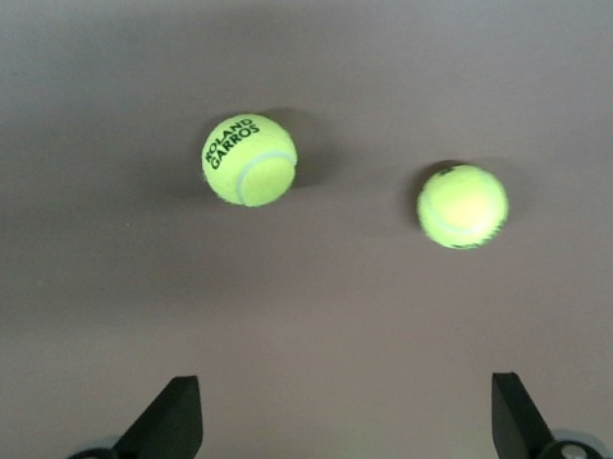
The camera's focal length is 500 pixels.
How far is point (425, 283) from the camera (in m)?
0.460
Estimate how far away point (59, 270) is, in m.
0.439
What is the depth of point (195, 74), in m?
0.372
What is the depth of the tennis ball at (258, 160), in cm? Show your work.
Physical span: about 6.5 cm
Edge pixels: (202, 160), (296, 160)
Span in pixels = 296 - 202 = 94 px
Depth = focal length * physical span / span in pixels = 500 * 6.5 / 94 = 34.6 cm
